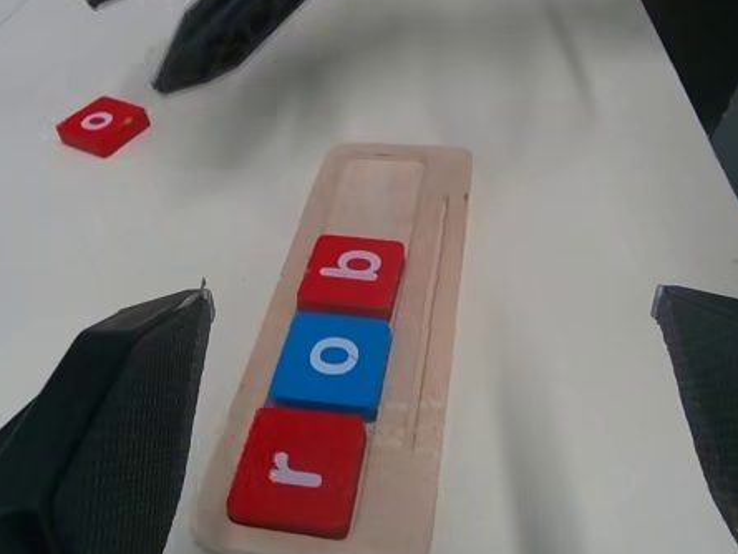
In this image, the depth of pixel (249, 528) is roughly 16.0 cm.
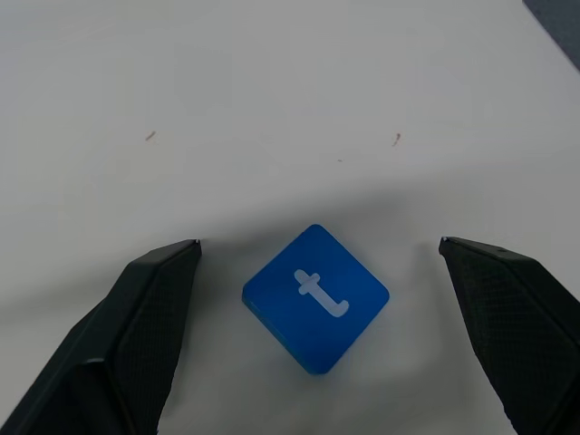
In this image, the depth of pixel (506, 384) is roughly 7.3 cm.
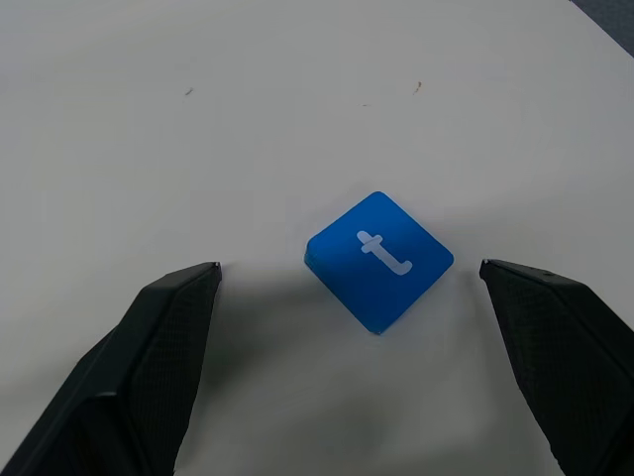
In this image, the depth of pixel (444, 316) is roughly 11.5 cm.
